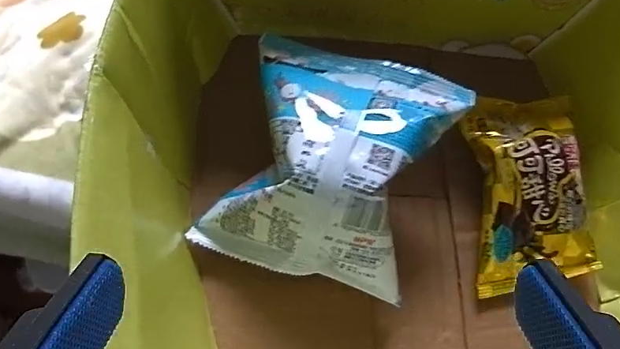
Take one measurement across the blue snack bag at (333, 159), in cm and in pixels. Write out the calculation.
True size ≈ 11.8 cm
Edge pixels: (291, 274), (371, 59)
Size in pixels = √((371 − 291)² + (274 − 59)²) = 229 px
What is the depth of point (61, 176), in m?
0.44
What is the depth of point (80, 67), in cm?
48.8
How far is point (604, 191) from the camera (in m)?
0.29
